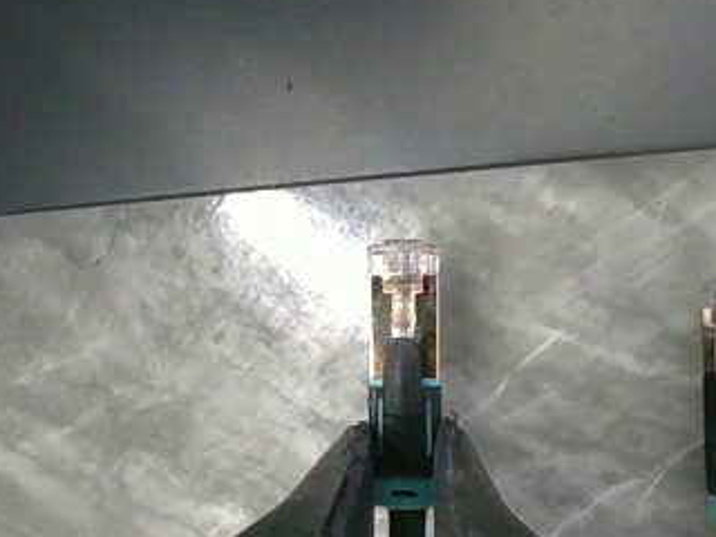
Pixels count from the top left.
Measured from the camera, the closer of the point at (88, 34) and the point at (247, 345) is the point at (88, 34).
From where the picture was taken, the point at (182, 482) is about 18.2cm away.
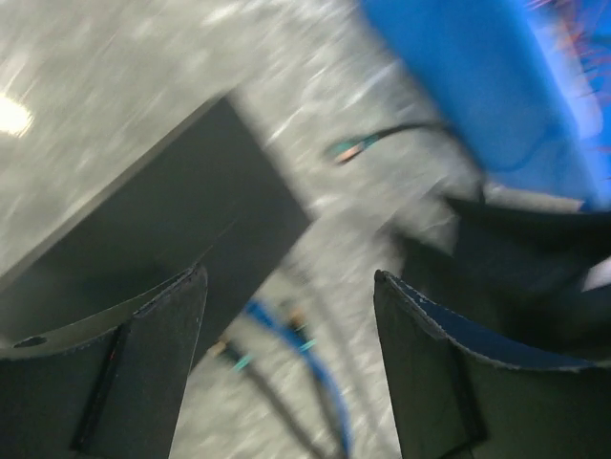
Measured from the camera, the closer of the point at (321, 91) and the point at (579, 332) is the point at (579, 332).
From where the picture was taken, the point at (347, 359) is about 33.3cm away.
